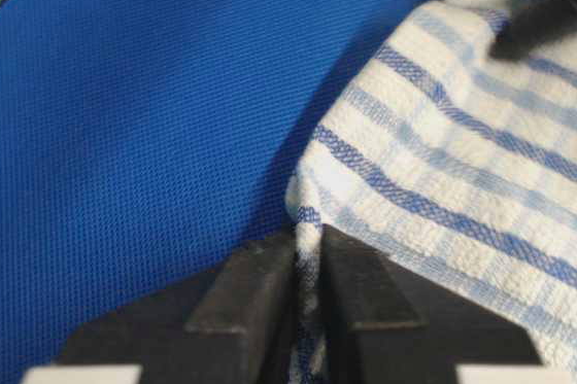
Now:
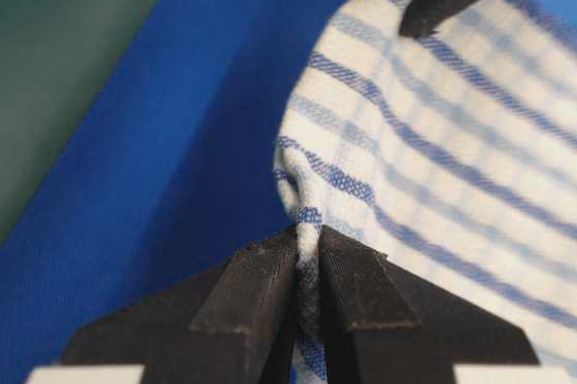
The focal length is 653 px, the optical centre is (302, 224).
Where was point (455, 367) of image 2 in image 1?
on the gripper
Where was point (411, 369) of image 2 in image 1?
on the gripper
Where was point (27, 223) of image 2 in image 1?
out of view
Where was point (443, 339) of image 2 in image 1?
on the gripper
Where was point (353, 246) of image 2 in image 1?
on the gripper
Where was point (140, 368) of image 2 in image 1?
on the gripper
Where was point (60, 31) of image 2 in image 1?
out of view
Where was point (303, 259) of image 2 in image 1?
moved
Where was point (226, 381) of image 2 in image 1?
on the gripper
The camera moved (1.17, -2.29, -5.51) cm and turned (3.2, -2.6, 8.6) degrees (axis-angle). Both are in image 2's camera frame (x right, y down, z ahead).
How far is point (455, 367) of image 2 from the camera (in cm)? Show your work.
Match in image 1: it moves with the camera, so can't triangulate
Depth by eye ~ 8.0 cm
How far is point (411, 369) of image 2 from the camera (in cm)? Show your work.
Match in image 1: it moves with the camera, so can't triangulate
Depth by eye ~ 8.1 cm
